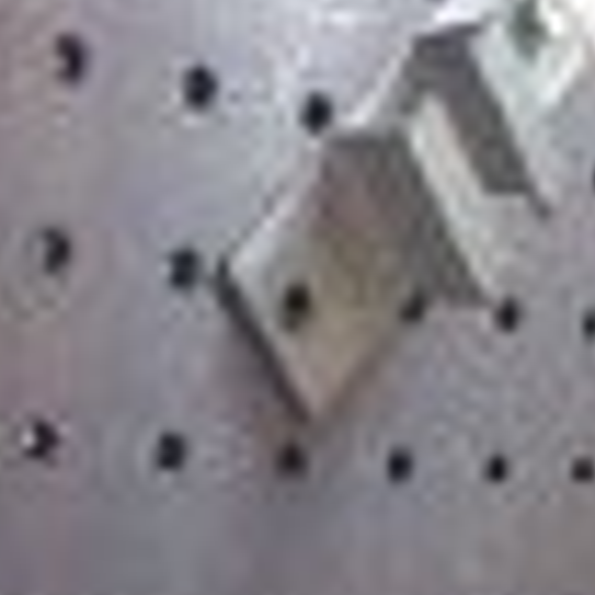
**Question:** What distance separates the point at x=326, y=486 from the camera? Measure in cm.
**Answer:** 23.0 centimeters.

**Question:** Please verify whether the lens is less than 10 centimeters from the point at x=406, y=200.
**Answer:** No.

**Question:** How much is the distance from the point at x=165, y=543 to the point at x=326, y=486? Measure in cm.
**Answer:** 3.4 centimeters.

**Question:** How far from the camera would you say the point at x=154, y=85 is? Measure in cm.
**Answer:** 21.0 centimeters.

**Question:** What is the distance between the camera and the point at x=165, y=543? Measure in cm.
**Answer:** 21.4 centimeters.

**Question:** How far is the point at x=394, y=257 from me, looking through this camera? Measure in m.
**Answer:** 0.229 meters.

